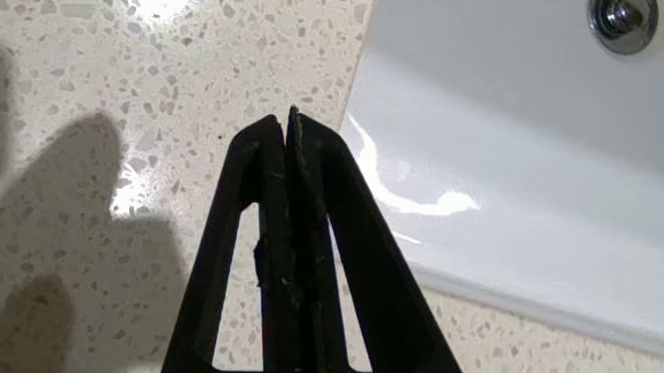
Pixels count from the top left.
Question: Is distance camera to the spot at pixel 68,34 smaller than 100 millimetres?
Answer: Nope

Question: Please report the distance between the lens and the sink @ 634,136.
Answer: About 541 millimetres

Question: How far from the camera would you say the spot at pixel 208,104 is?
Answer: About 268 millimetres

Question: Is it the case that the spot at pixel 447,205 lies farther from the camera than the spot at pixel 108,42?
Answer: Yep

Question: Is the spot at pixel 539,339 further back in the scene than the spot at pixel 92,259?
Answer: Yep

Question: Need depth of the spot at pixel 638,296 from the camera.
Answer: About 520 millimetres

